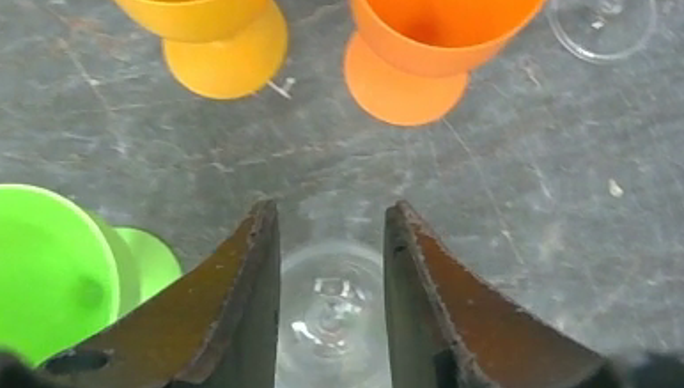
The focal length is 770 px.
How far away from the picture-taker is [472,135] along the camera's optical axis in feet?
1.493

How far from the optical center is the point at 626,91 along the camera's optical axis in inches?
18.13

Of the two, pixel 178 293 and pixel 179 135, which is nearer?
pixel 178 293

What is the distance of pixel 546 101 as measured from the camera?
458 millimetres

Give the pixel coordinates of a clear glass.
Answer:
(330, 321)

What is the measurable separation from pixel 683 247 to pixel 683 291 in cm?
2.5

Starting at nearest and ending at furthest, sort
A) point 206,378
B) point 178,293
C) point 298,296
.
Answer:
point 206,378
point 178,293
point 298,296

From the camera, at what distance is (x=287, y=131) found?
0.452 metres

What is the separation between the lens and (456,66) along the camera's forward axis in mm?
322

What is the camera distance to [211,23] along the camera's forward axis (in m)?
0.319

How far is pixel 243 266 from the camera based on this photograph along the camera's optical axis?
10.8 cm

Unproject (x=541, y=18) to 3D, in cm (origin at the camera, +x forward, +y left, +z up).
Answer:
(46.5, -12.3, 10.8)

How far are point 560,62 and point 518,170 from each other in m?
0.073

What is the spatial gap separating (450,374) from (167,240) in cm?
38.7

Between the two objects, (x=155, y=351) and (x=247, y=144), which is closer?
(x=155, y=351)

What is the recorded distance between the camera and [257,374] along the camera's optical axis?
3.99 inches

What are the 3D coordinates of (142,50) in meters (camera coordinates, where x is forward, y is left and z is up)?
(0.456, 0.120, 0.087)

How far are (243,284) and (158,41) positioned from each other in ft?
1.260
